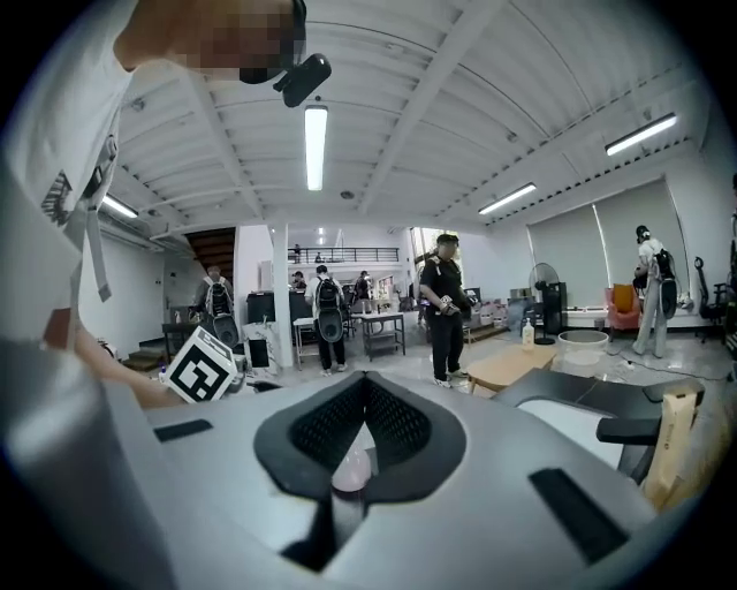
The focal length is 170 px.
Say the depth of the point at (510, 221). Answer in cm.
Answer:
In camera coordinates, the point at (510, 221) has a depth of 359 cm.
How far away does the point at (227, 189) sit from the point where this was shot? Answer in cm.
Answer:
The z-distance from the camera to the point at (227, 189) is 194 cm.
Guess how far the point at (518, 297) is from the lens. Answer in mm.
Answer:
The distance between the lens and the point at (518, 297) is 3266 mm.
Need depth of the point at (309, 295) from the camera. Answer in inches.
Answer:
In camera coordinates, the point at (309, 295) has a depth of 105 in.
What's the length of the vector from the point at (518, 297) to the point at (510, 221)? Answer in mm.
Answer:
The point at (510, 221) lies at a distance from the point at (518, 297) of about 1990 mm.
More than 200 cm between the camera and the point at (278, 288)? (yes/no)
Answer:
Yes.
